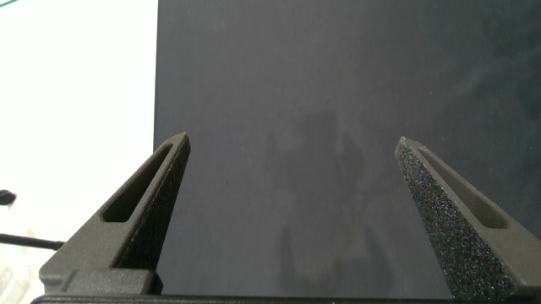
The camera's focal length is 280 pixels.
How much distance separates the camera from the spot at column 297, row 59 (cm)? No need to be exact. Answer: 43 cm.
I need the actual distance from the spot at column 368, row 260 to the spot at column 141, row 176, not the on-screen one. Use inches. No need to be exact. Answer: 12 in.
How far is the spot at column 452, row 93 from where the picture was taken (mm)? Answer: 358 mm.
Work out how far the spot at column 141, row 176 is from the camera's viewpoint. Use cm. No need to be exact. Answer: 9 cm.
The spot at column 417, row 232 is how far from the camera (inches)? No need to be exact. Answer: 12 in.
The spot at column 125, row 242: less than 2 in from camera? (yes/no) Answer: No.
